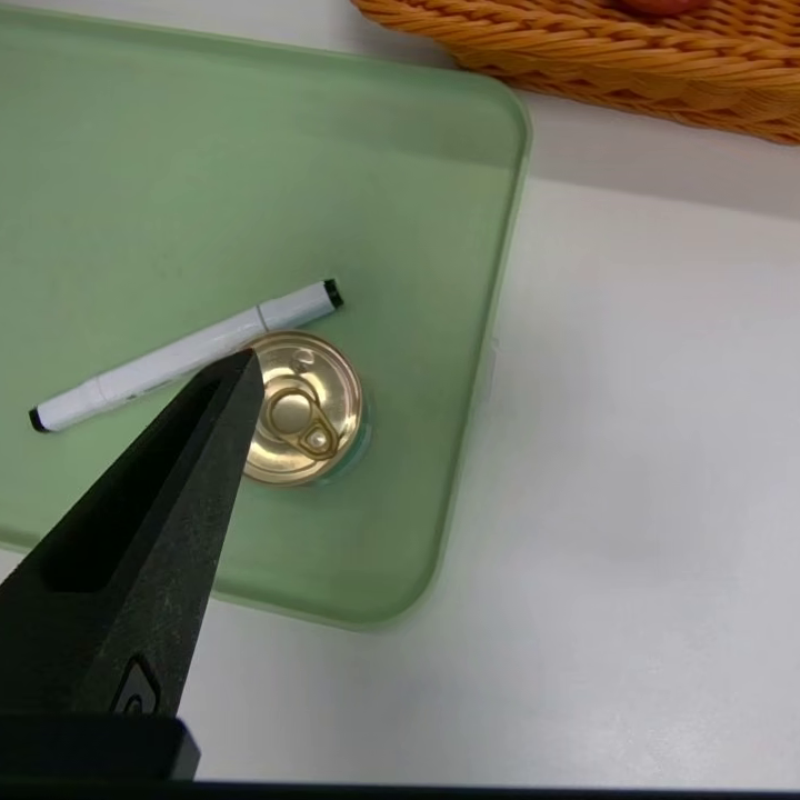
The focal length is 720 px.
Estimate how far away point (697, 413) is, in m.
0.327
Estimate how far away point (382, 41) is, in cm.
37.6
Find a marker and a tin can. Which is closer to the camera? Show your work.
Marker: pixel (286, 312), depth ≈ 33.0 cm
Tin can: pixel (311, 429), depth ≈ 29.8 cm
Compare the depths: 29.8 < 33.0
Closer to the camera: tin can
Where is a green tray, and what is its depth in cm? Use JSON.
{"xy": [59, 181], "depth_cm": 36.9}
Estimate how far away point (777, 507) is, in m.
0.317
